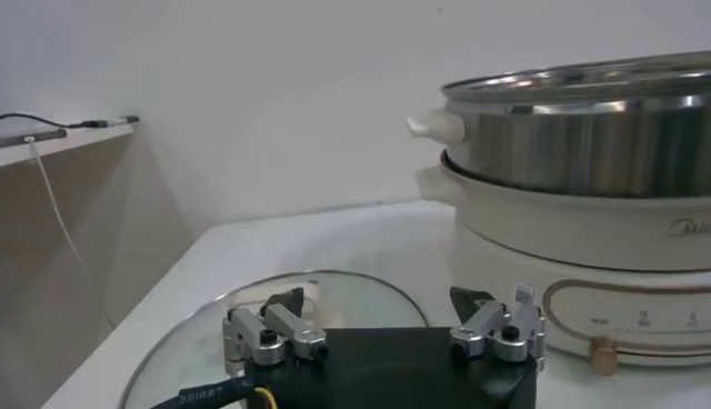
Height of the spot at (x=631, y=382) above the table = 0.0 centimetres
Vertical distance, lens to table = 24.3 centimetres
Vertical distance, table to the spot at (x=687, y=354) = 2.4 centimetres
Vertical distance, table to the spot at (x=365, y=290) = 0.0 centimetres
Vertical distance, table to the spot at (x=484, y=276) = 5.0 centimetres
